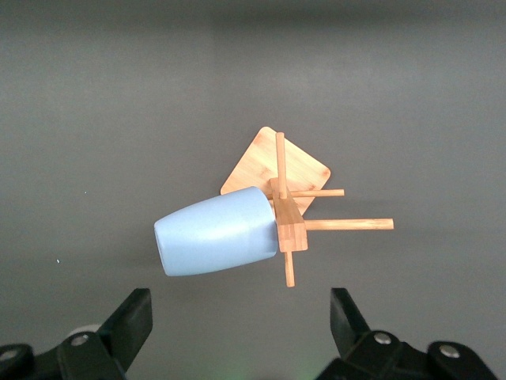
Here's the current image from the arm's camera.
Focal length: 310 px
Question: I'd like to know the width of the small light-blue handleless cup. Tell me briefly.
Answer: Just about 69 millimeters.

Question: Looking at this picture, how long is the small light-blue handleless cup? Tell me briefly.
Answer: About 110 millimeters, I think.

